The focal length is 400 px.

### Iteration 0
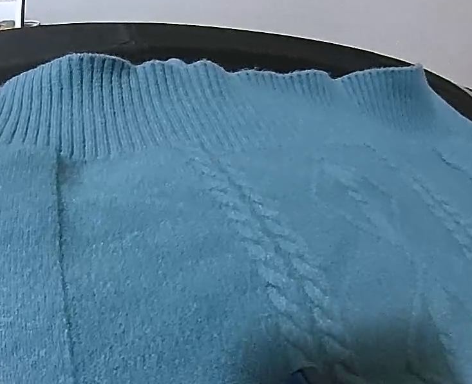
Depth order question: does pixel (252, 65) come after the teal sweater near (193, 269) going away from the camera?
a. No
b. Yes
b
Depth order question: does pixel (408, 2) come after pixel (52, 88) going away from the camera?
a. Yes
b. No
a
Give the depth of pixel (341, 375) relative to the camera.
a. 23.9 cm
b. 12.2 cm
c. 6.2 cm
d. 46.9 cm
b

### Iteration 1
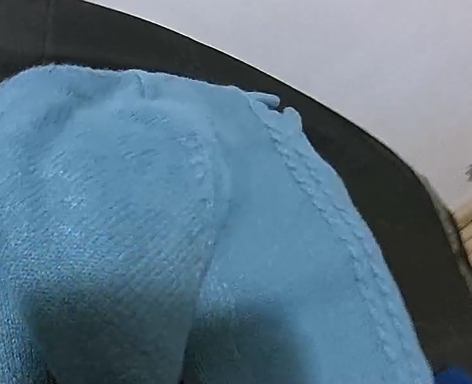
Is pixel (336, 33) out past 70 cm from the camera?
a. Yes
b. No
a
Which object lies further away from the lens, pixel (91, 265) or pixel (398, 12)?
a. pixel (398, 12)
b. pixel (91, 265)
a
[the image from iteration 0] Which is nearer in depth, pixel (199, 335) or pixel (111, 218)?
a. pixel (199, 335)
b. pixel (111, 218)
a
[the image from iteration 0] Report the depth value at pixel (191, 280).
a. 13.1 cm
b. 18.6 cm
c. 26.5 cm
a
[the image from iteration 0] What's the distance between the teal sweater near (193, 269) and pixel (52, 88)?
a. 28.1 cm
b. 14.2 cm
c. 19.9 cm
b
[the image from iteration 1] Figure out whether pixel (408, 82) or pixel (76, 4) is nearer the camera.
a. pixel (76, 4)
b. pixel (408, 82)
a
